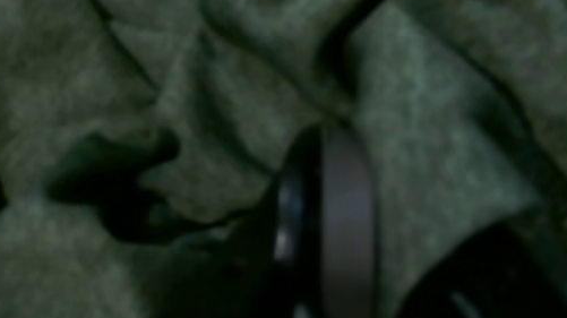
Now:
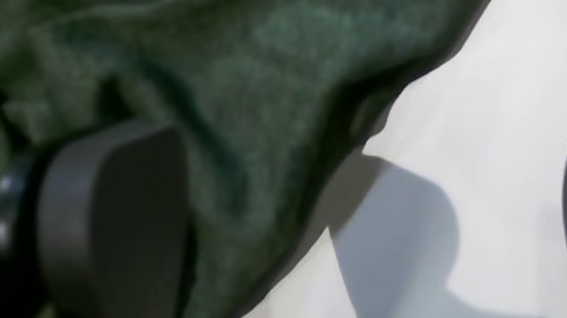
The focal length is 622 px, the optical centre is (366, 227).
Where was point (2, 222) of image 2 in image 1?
on the gripper
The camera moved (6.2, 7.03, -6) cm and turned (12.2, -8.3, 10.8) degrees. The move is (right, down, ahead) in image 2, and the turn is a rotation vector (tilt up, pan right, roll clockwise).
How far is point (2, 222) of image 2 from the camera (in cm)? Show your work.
In image 1: it moves with the camera, so can't triangulate
Depth by eye ≈ 7.0 cm
